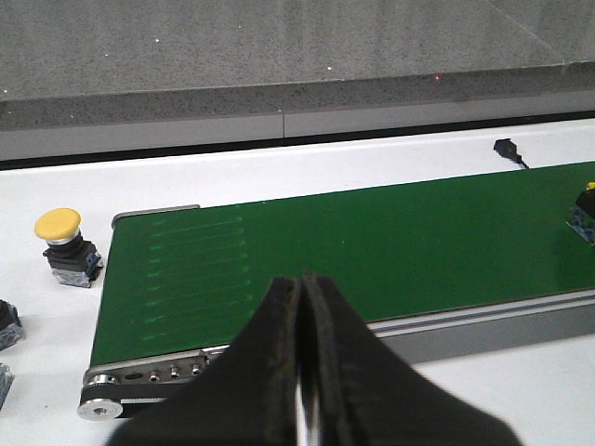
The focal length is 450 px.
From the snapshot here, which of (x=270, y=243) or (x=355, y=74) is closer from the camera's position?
(x=270, y=243)

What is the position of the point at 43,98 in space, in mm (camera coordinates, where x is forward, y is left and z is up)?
(533, 296, 120)

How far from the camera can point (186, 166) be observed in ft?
1.943

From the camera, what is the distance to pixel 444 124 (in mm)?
651

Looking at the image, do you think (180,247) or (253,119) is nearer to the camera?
(180,247)

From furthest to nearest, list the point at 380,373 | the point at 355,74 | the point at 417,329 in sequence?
the point at 355,74
the point at 417,329
the point at 380,373

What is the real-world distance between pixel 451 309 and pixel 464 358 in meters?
0.072

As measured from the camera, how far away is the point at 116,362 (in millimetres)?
314

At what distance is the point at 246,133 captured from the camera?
0.610 meters

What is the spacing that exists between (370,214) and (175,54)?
0.369 m

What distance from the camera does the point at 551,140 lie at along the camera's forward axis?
633 millimetres

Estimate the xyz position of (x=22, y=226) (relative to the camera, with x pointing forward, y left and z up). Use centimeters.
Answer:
(51.2, 30.7, -2.7)

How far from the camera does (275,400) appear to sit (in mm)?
64

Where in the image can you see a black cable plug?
(507, 146)

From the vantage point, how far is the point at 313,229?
0.410 metres

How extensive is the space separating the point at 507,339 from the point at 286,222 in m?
0.213

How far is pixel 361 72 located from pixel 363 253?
28.4cm

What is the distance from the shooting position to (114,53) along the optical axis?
62.0cm
